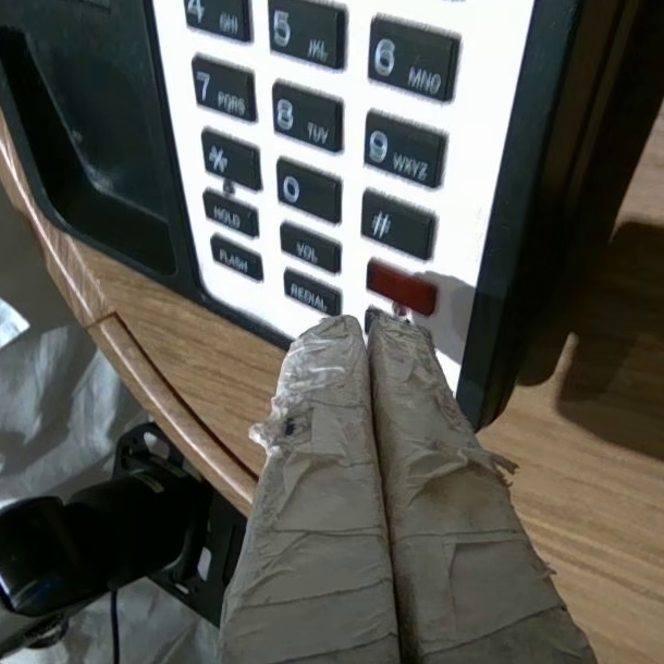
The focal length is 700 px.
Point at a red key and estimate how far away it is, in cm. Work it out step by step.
Pixel: (402, 289)
Edges: (367, 275), (435, 304)
Size in the image = sqrt((435 - 367)^2 + (304 - 275)^2) = 74 px
Real size ≈ 1.5 cm
Distance = focal length * real size / size in the image = 700 * 1.5 / 74 = 14.2 cm
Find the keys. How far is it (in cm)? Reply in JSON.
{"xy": [311, 118], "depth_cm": 12.3}
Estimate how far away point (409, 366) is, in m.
0.110
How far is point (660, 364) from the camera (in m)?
0.148
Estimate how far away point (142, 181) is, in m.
0.177
